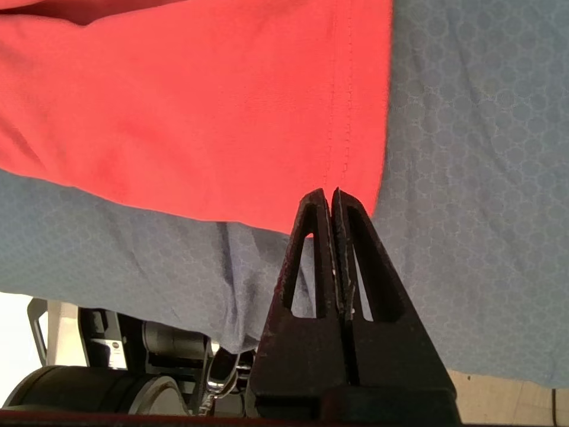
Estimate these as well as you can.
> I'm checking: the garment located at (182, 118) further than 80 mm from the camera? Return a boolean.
True
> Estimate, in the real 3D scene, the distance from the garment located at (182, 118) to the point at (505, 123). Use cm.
~13.7 cm
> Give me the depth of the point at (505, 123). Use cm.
~15.7 cm
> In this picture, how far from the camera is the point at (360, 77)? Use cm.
~14.9 cm
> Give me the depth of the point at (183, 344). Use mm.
~679 mm
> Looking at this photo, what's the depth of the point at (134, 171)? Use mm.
~179 mm
